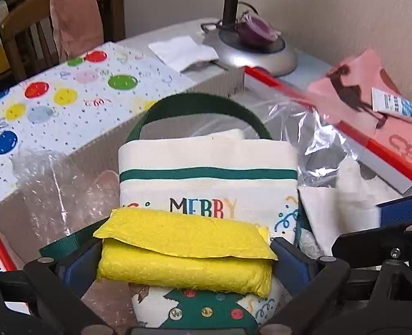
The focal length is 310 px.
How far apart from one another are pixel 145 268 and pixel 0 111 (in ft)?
1.32

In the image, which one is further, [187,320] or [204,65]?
[204,65]

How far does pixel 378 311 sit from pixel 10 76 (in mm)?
1947

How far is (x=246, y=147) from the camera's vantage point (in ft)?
0.61

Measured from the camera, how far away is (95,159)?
0.21 meters

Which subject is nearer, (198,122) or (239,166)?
(239,166)

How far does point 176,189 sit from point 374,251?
0.11 meters

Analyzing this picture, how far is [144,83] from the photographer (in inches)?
17.28

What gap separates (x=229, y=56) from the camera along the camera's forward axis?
18.67 inches

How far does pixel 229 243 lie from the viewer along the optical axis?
12.9 cm

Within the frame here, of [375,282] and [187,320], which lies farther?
[187,320]

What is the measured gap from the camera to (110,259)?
0.396 feet

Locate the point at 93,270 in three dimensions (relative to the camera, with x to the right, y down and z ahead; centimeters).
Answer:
(-4.5, 4.2, 11.3)

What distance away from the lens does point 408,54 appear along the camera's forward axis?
0.45 meters

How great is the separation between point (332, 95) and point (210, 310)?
0.39 metres

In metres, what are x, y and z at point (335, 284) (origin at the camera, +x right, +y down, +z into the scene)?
(0.038, 0.033, 0.078)

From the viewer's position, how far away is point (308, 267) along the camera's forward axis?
10.0 centimetres
